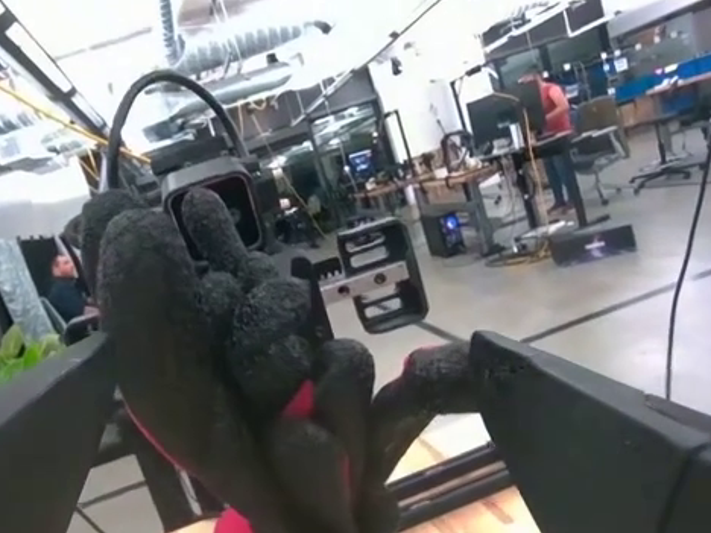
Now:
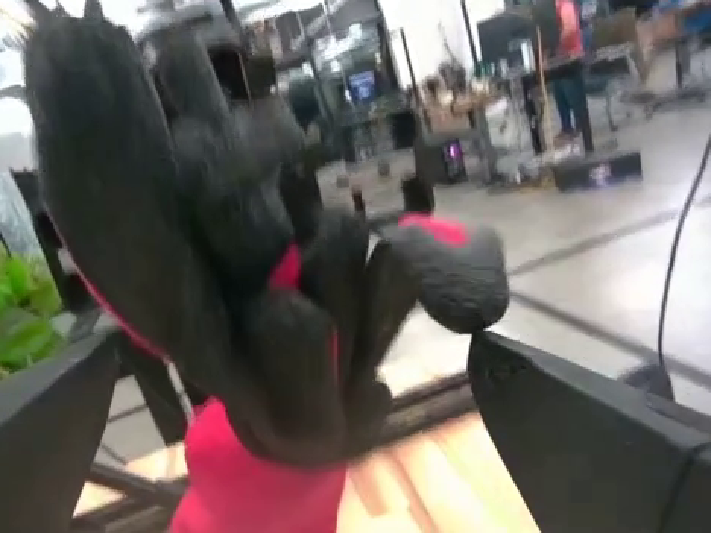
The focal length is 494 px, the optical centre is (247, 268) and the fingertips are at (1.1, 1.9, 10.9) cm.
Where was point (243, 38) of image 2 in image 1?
[249, 166]
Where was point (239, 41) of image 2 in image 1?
[244, 169]
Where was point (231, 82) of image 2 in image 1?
[240, 206]
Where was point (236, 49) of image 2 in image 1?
[241, 175]
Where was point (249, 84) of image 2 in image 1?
[256, 207]
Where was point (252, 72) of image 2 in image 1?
[258, 194]
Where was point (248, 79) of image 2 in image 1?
[255, 203]
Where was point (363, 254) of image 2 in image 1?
[370, 389]
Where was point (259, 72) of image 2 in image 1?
[264, 193]
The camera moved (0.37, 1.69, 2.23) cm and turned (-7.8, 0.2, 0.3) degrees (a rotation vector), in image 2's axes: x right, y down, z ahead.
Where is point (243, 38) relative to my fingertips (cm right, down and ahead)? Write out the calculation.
Match in image 1: (249, 166)
Lens distortion: small
Without the rotation = (249, 166) rotated by (7.8, -0.2, -0.3) degrees = (247, 93)
Shift in y = 93 - 38 = 55 px
Pixels from centre = 93 - 268 = -175 px
Depth = (focal length * move down - pixels from centre * move ahead) / shift = (494 * 1.69 - (-175) * 2.23) / 55 = (834.86 - (-390.25)) / 55 = 1225.11 / 55 = 22.3 cm
Right of the camera = (x - centre x) * depth / focal length = (243 - 247) * 22.3 / 494 = -0.2 cm
Down from the camera = (y - centre y) * depth / focal length = (38 - 268) * 22.3 / 494 = -10.4 cm
Offset = (right, down, depth) - fingertips = (-0.2, -10.4, 22.3) - (1.1, 1.9, 10.9) = (-1.3, -12.3, 11.4) cm
Would the fingertips close on that exact spot? no
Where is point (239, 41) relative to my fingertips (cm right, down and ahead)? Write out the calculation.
Match in image 1: (244, 169)
Lens distortion: small
Without the rotation = (244, 169) rotated by (7.8, -0.2, -0.3) degrees = (241, 97)
Shift in y = 97 - 41 = 56 px
Pixels from centre = 97 - 268 = -171 px
Depth = (focal length * move down - pixels from centre * move ahead) / shift = (494 * 1.69 - (-171) * 2.23) / 56 = (834.86 - (-381.33)) / 56 = 1216.19 / 56 = 21.7 cm
Right of the camera = (x - centre x) * depth / focal length = (239 - 247) * 21.7 / 494 = -0.4 cm
Down from the camera = (y - centre y) * depth / focal length = (41 - 268) * 21.7 / 494 = -10.0 cm
Offset = (right, down, depth) - fingertips = (-0.4, -10.0, 21.7) - (1.1, 1.9, 10.9) = (-1.5, -11.9, 10.8) cm
Would the fingertips close on that exact spot? no
